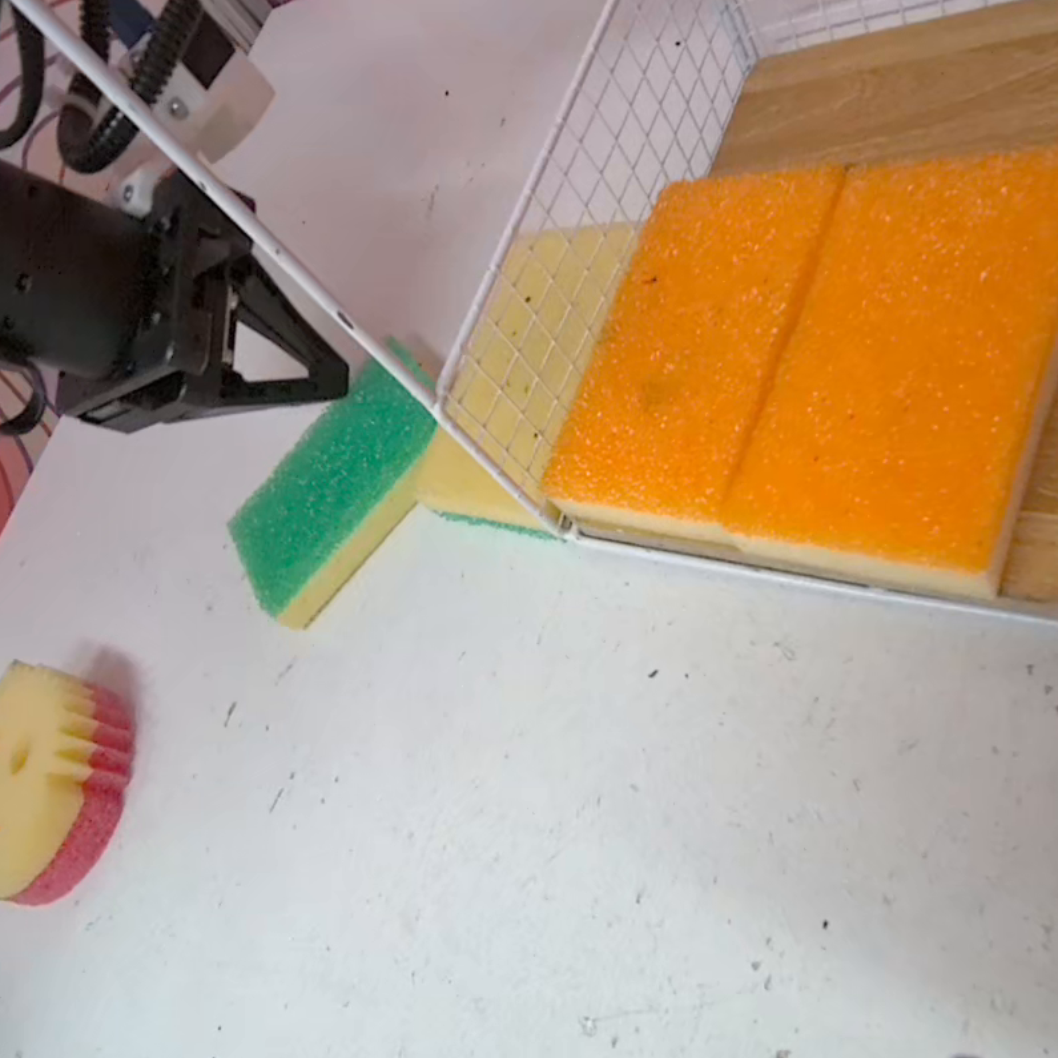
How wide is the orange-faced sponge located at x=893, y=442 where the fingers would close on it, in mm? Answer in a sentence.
Measured across, the orange-faced sponge located at x=893, y=442 comes to 70 mm.
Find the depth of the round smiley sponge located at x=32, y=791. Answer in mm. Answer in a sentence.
The depth of the round smiley sponge located at x=32, y=791 is 394 mm.
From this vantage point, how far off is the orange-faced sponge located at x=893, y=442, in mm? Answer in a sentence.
The depth of the orange-faced sponge located at x=893, y=442 is 231 mm.
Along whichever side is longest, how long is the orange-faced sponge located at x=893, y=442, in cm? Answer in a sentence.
Based on the photo, the length of the orange-faced sponge located at x=893, y=442 is estimated at 11.7 cm.
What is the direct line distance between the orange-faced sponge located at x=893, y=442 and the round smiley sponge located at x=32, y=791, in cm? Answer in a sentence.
The 3D distance between the orange-faced sponge located at x=893, y=442 and the round smiley sponge located at x=32, y=791 comes to 37.2 cm.
